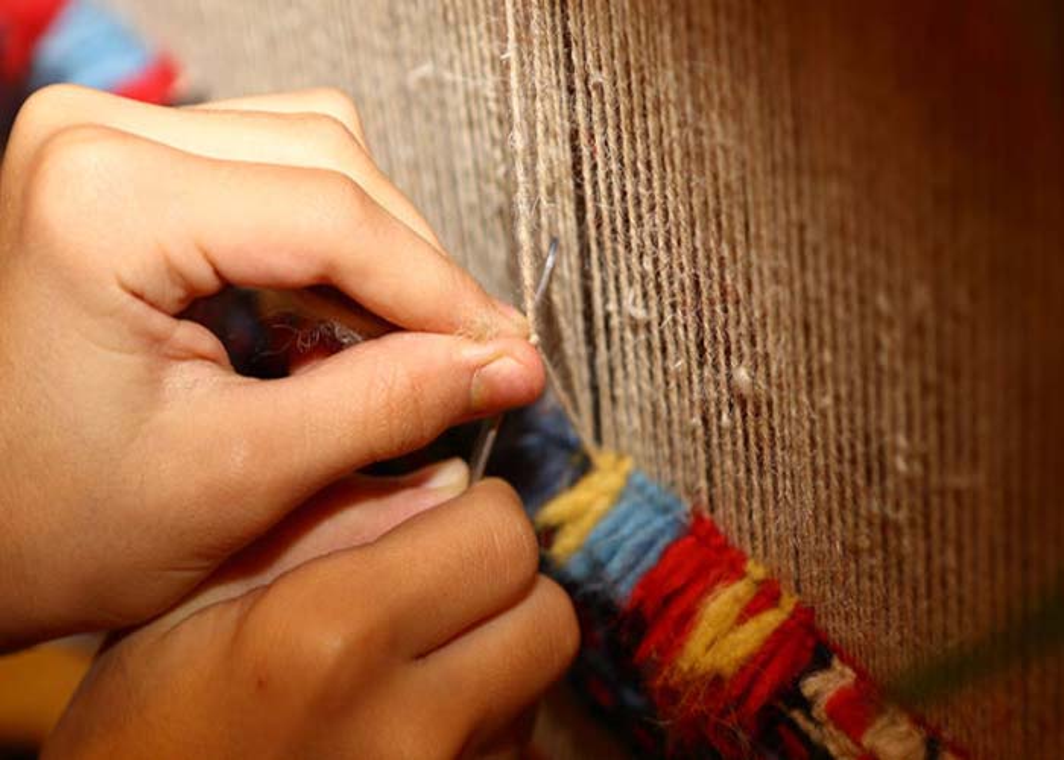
Q1. If I'm looking through this camera, how far away is the metal hook tool at x=497, y=420? (in cm) Round it. Format: JSON
A1. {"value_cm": 31}

